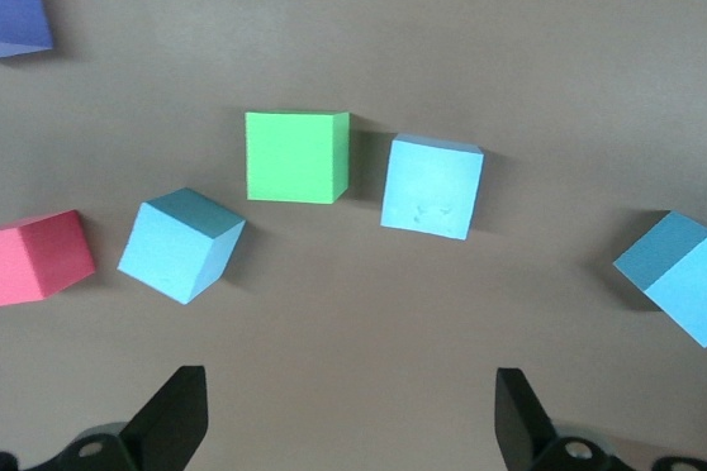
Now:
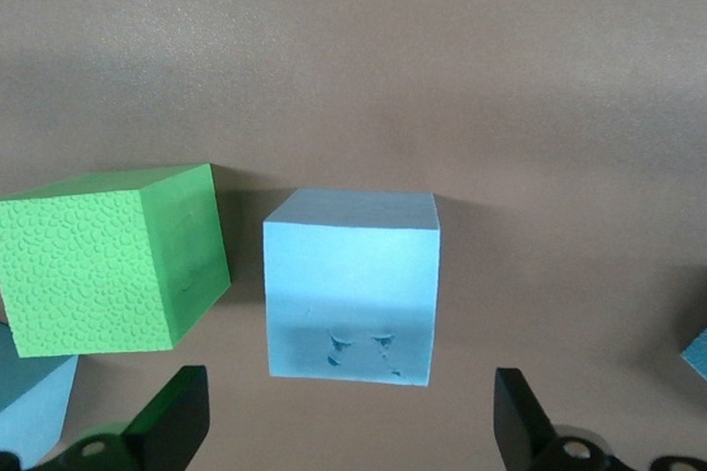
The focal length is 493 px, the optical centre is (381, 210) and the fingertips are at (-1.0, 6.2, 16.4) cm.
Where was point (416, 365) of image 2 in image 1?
[460, 227]
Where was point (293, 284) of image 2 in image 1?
[402, 175]
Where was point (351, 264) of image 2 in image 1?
[434, 168]
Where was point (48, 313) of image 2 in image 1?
[270, 176]
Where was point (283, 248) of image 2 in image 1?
[400, 155]
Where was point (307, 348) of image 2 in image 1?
[404, 211]
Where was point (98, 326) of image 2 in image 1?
[296, 186]
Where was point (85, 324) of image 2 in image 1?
[289, 184]
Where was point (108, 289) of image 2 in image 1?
[305, 166]
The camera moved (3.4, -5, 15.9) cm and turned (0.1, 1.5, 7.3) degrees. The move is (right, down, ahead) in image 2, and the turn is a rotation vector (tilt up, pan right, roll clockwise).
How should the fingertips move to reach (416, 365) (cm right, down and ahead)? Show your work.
In image 1: (460, 227)
Lens distortion: small
Corrected for the turn = (460, 227) rotated by (-0.1, -1.5, -7.3) degrees = (448, 218)
Disparity in y = 218 − 365 = -147 px
Pixels from centre = 218 − 210 = 8 px
Depth = (focal length × move down − pixels from centre × move ahead) / disparity = (493 × (-5) − 8 × 15.9) / (-147) = (-2465 − 127.2) / (-147) = -2592.2 / (-147) = 17.6 cm
Right of the camera = (x − centre x) × depth / focal length = (416 − 381) × 17.6 / 493 = 1.2 cm
Down from the camera = (y − centre y) × depth / focal length = (365 − 210) × 17.6 / 493 = 5.5 cm
From the fingertips = (right, down, depth) − fingertips = (1.2, 5.5, 17.6) − (-1.0, 6.2, 16.4) = (2.2, -0.7, 1.2) cm
Between the fingers? maybe
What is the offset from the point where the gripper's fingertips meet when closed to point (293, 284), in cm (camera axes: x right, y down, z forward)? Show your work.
In image 1: (402, 175)
Lens distortion: small
Corrected for the turn = (402, 175) rotated by (-0.1, -1.5, -7.3) degrees = (385, 174)
Disparity in y = 174 − 284 = -110 px
Pixels from centre = 174 − 210 = -36 px
Depth = (focal length × move down − pixels from centre × move ahead) / disparity = (493 × (-5) − (-36) × 15.9) / (-110) = (-2465 − (-572.4)) / (-110) = -1892.6 / (-110) = 17.2 cm
Right of the camera = (x − centre x) × depth / focal length = (293 − 381) × 17.2 / 493 = -3.1 cm
Down from the camera = (y − centre y) × depth / focal length = (284 − 210) × 17.2 / 493 = 2.6 cm
From the fingertips = (right, down, depth) − fingertips = (-3.1, 2.6, 17.2) − (-1.0, 6.2, 16.4) = (-2.1, -3.6, 0.8) cm
Between the fingers? no
